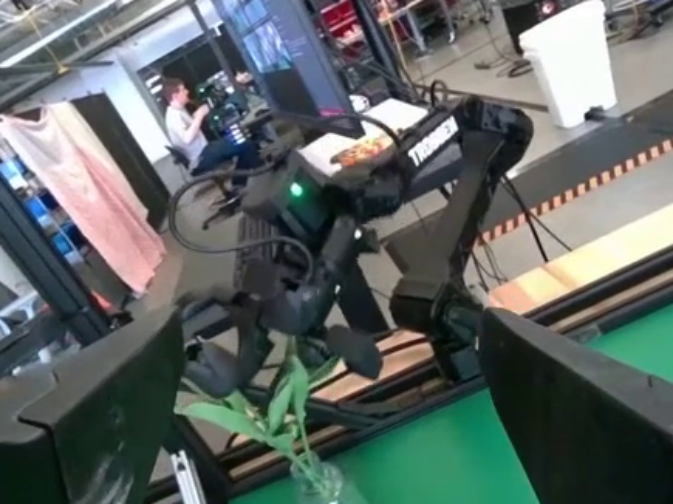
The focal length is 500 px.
Q: Report the depth value at the surface at [45, 65]. No need to be exact. Reply in plain English.
A: Looks like 4.4 meters.
Q: Report the depth value at the surface at [65, 194]. No need to be exact. Reply in plain English.
A: Looks like 3.7 meters.
Q: Report the depth value at the surface at [481, 6]. No need to be exact. Reply in plain English.
A: Looks like 5.1 meters.
Q: Report the depth value at the surface at [605, 74]. No need to be exact. Reply in plain English.
A: Looks like 3.3 meters.
Q: Report the depth value at the surface at [528, 203]. No need to be exact. Reply in plain English.
A: Looks like 2.8 meters.
